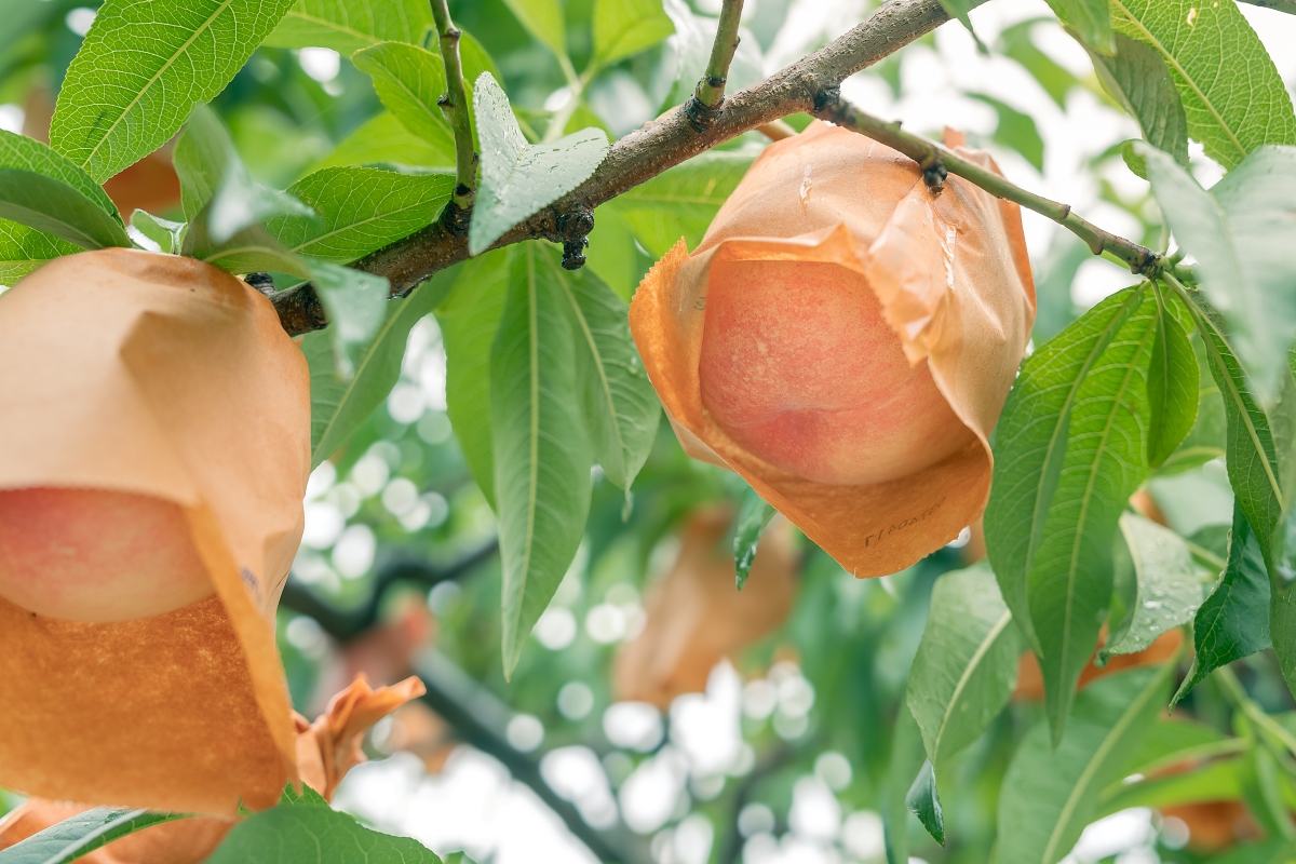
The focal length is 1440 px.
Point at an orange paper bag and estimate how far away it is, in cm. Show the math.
Pixel: (844, 343)
Endpoints: (809, 130), (887, 572)
Apparent size = sqrt((887 - 809)^2 + (572 - 130)^2) = 449 px
True size: about 12.2 cm
Distance = focal length * true size / apparent size = 1440 * 12.2 / 449 = 39.1 cm
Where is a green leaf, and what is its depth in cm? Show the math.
Pixel: (1070, 483)
Endpoints: (1055, 740), (1109, 297)
Apparent size = sqrt((1109 - 1055)^2 + (740 - 297)^2) = 446 px
True size: about 14.4 cm
Distance = focal length * true size / apparent size = 1440 * 14.4 / 446 = 46.5 cm
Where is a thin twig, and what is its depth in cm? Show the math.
Pixel: (991, 184)
Endpoints: (823, 106), (1162, 267)
Apparent size = sqrt((1162 - 823)^2 + (267 - 106)^2) = 375 px
True size: about 10.2 cm
Distance = focal length * true size / apparent size = 1440 * 10.2 / 375 = 39.2 cm
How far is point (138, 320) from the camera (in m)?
0.33
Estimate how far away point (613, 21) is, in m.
0.60
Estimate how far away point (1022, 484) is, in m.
0.45
